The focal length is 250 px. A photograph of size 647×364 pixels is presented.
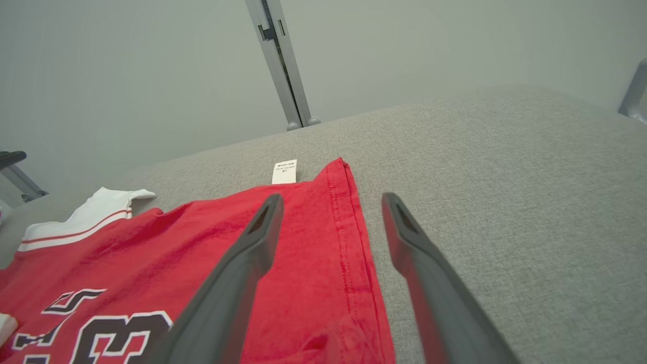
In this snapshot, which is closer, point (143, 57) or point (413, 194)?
point (413, 194)

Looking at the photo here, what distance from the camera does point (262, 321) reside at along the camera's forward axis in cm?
15.9

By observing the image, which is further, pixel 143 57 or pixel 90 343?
pixel 143 57

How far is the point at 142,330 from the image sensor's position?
0.174 meters

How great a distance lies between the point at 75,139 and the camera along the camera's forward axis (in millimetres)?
763

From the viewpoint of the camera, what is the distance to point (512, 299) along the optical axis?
0.145 m

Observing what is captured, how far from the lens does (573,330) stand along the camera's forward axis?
128mm

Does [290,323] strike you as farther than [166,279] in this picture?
No

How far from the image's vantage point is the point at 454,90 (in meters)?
0.723

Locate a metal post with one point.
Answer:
(283, 65)

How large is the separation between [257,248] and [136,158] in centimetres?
95.5

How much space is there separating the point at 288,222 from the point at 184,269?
0.301 ft

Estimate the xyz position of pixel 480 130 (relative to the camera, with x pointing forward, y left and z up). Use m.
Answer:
(0.286, -0.180, 0.058)

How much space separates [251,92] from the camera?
2.339 feet

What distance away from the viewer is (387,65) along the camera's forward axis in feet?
2.231

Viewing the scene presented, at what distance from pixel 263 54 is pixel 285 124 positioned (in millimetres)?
204

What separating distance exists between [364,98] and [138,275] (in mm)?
676

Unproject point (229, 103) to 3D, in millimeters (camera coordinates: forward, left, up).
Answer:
(727, 278, 226)
